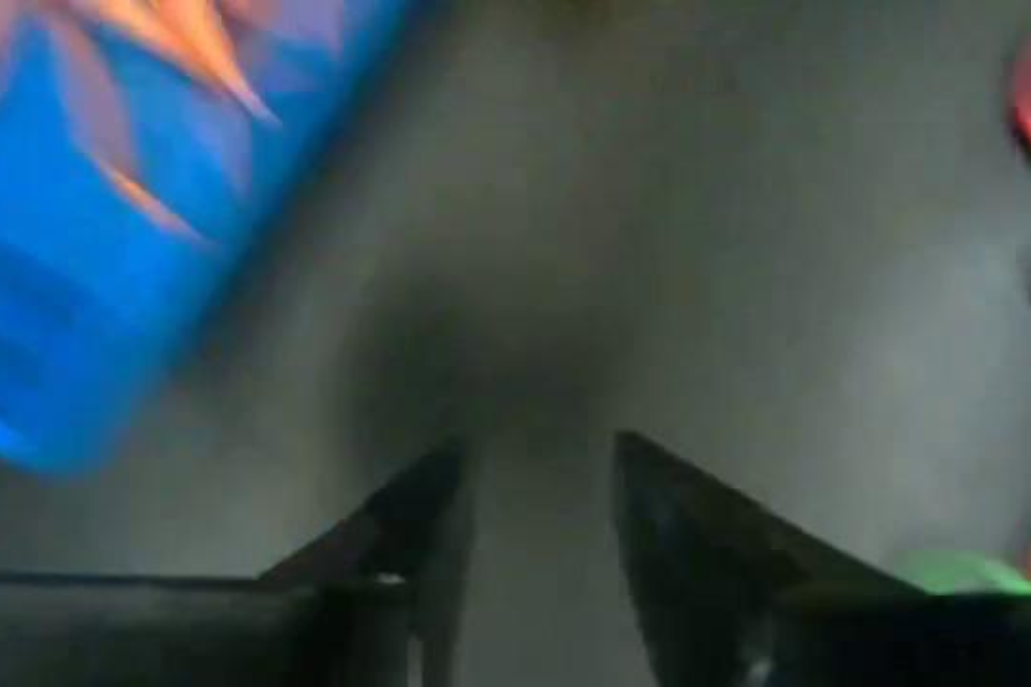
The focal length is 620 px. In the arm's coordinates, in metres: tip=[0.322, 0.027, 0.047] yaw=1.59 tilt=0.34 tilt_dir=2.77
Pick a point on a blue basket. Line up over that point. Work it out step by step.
Blue basket: pixel (31, 296)
Spot straight below the gripper: (483, 414)
Gap right in the image ~ -0.104 m
Gap up in the image ~ 0.030 m
Image right, in the arm's axes = (cos(yaw), sin(yaw)) = (cos(1.59), sin(1.59)) = (-0.019, 1.000)
Image up, in the arm's axes = (-sin(yaw), cos(yaw)) = (-1.000, -0.019)
Move = gap right * image right + gap up * image up = -0.104 * (-0.019, 1.000) + 0.030 * (-1.000, -0.019) = (-0.028, -0.105) m
Target = tip + move = (0.322, 0.027) + (-0.028, -0.105) = (0.294, -0.078) m
Distance to move = sqrt((-0.028)**2 + (-0.105)**2) = 0.109 m
Already lined up (within 0.02 m)? 0.109 >= 0.02, so no
